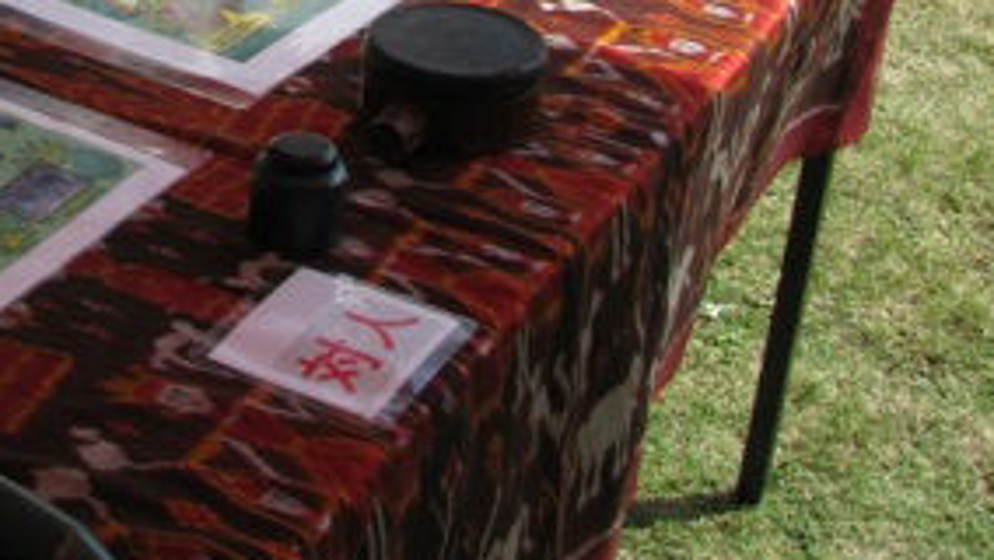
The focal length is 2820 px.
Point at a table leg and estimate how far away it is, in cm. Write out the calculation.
Position in the image: (782, 327)
Opposite edges: (747, 505), (820, 155)
Size in the image = sqrt((820 - 747)^2 + (505 - 155)^2) = 358 px
Actual size ≈ 30.8 cm
Distance from the camera = focal length * actual size / size in the image = 2820 * 30.8 / 358 = 242.6 cm
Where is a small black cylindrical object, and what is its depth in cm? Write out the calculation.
Position in the image: (446, 78)
Opposite edges: (365, 106), (544, 47)
Size in the image = sqrt((544 - 365)^2 + (106 - 47)^2) = 188 px
Actual size ≈ 12.2 cm
Distance from the camera = focal length * actual size / size in the image = 2820 * 12.2 / 188 = 183.0 cm
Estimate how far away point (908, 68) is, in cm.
321.2
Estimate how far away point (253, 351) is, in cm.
165.7
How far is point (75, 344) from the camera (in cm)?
165.9
